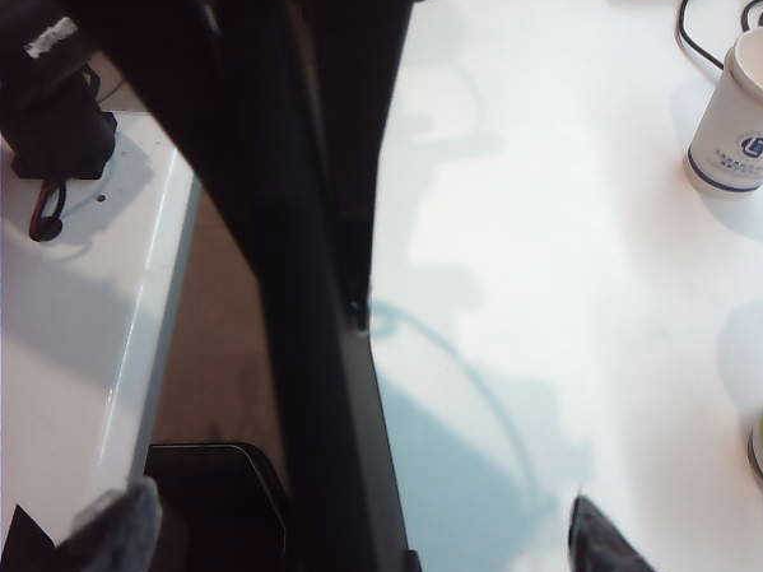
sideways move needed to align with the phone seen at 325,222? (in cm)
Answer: Left by 0.6 centimetres
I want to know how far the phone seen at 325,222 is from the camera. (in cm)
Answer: 9.3 centimetres
